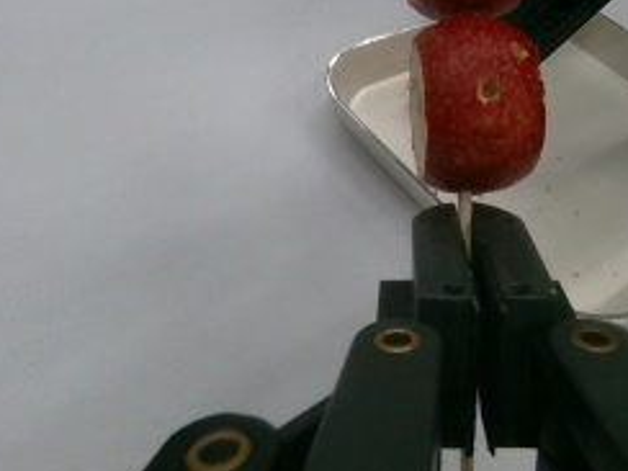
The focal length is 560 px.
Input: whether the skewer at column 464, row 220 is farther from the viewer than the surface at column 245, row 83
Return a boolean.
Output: False
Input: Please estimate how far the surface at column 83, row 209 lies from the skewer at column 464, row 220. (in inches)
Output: Approximately 5.6 in
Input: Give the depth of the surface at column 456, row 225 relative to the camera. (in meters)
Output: Approximately 0.095 m
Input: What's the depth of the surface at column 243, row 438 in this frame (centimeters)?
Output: Approximately 6.1 cm
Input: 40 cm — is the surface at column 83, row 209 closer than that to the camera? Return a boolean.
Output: True
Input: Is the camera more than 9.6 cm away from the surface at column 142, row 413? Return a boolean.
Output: True
